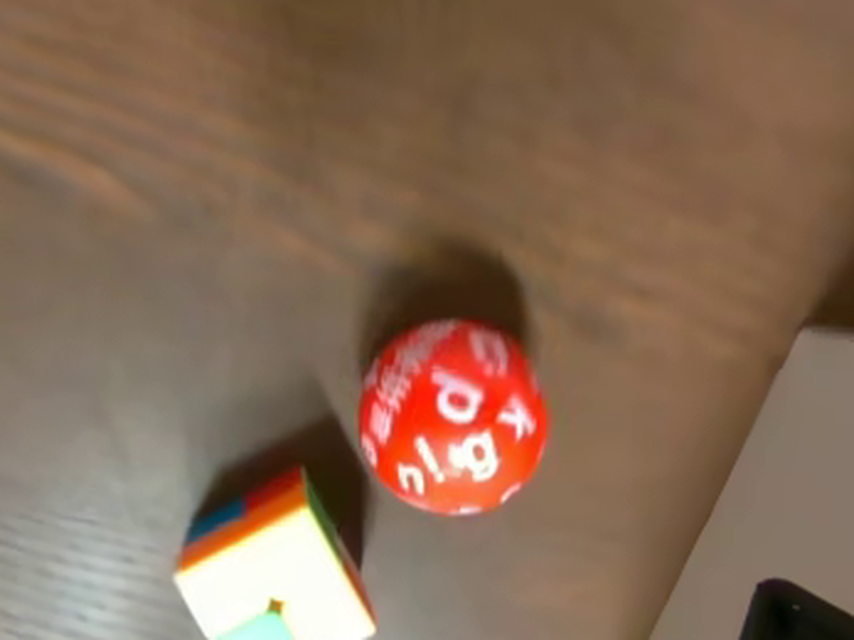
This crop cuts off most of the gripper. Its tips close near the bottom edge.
What distance is the red numbered ball at pixel (x=451, y=412) from the robot's fingertips, in inches?
It's 6.0 inches.
What is the fingertip distance to the multicolour cube at pixel (x=274, y=582), in inches?
Around 6.6 inches to the multicolour cube at pixel (x=274, y=582).
